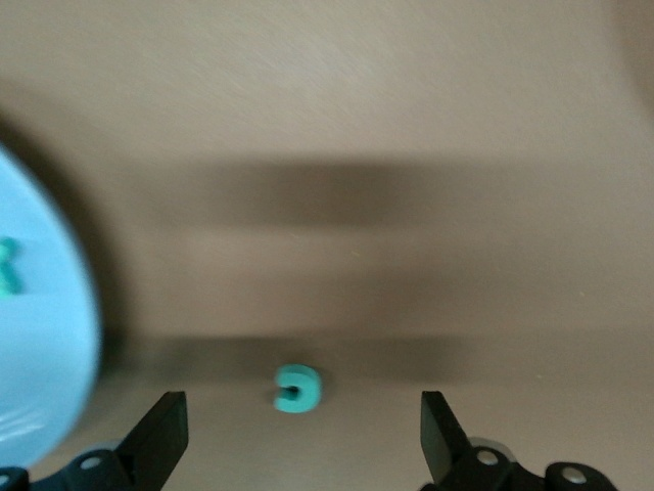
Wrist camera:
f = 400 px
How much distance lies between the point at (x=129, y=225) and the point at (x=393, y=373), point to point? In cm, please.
My estimate is 14.6 cm.
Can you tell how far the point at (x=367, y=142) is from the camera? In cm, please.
Depth: 16.8 cm.
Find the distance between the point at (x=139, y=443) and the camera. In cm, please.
About 11.5 cm.
